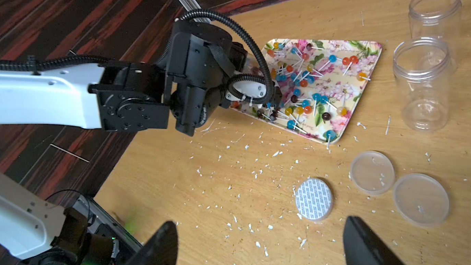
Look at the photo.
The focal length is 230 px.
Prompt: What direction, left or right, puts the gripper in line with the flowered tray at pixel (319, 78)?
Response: Right.

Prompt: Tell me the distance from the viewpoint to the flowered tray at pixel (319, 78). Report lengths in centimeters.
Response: ~46.3 centimeters.

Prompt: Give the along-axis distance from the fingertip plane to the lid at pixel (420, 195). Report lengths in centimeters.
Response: ~13.7 centimeters.

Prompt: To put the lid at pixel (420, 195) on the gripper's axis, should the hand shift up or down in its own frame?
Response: Down.

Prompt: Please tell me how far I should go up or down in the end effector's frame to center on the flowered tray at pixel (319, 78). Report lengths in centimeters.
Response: 8.2 centimeters down.

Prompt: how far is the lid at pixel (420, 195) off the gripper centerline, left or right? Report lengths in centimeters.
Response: 19.3 centimeters to the right.

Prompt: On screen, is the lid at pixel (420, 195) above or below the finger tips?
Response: Above.

